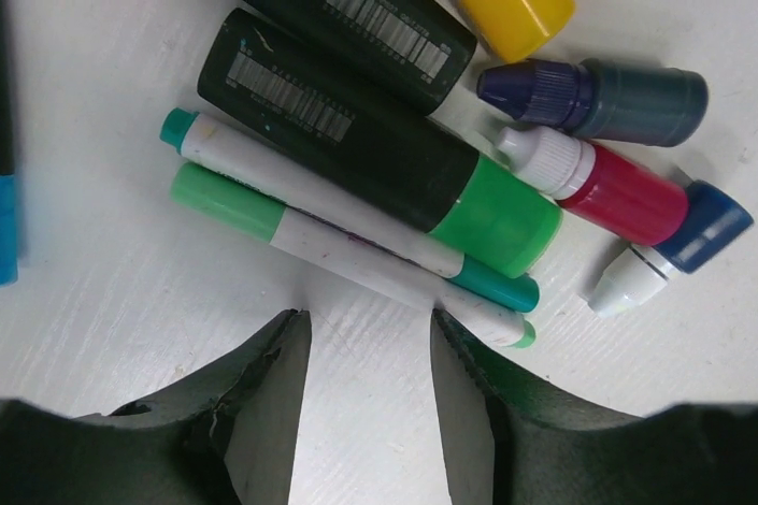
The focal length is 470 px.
Query: Project the centers of the teal cap near [181, 118] and the yellow cap near [516, 24] onto the image's horizontal axis. Which end of the resulting interval, right or left, comes from the yellow cap near [516, 24]?
(A) left (B) right
Result: (B)
Query: Which way must the camera pan, right or left, for the yellow cap near [516, 24] to leave the frame without ever passing the middle?
(A) right (B) left
Result: (B)
Query: Suppose the teal cap near [181, 118] gets bumped leftward in the photo. Does that move it toward the centre?
(A) no (B) yes
Result: (A)
